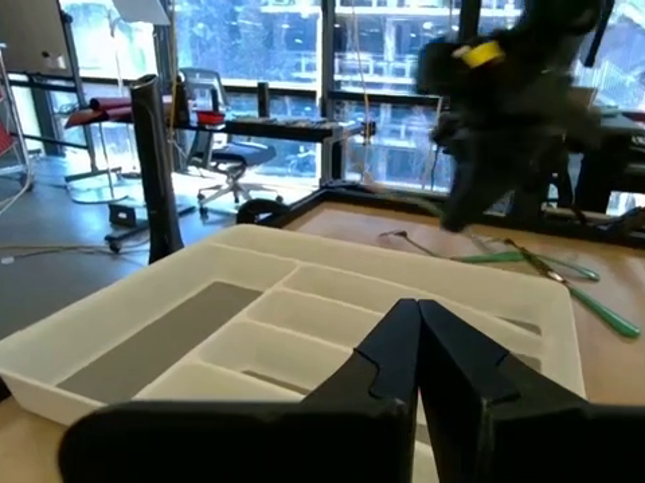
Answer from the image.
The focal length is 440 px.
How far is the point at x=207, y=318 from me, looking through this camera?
44.3 centimeters.
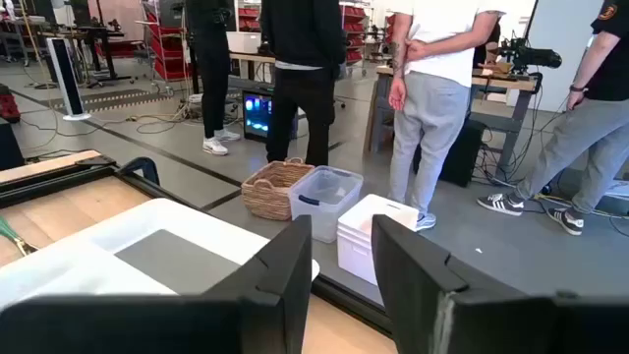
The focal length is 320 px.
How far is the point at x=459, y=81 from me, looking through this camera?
160.7 centimeters.
